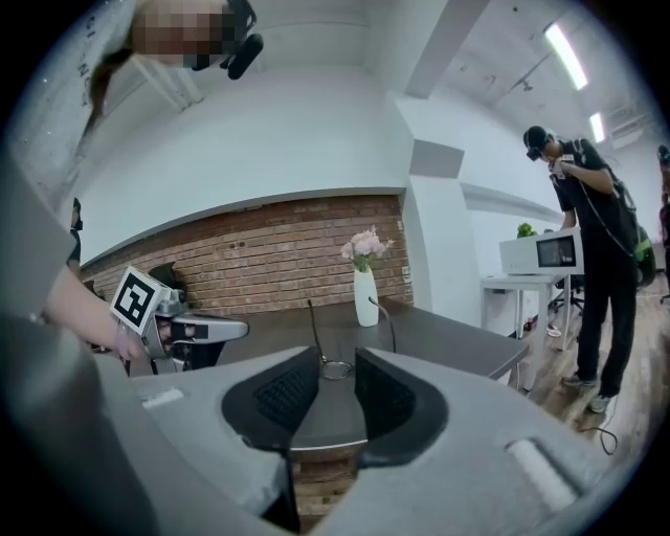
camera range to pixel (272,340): 465 millimeters
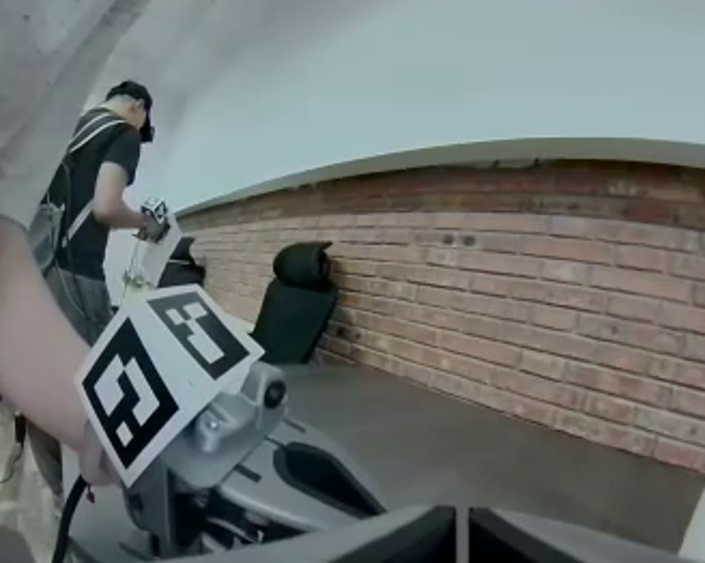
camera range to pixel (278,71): 1911 millimeters
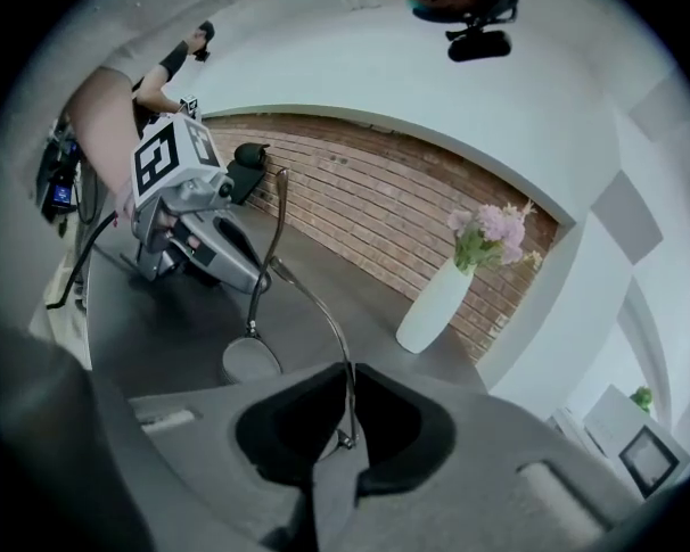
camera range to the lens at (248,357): 148 millimeters
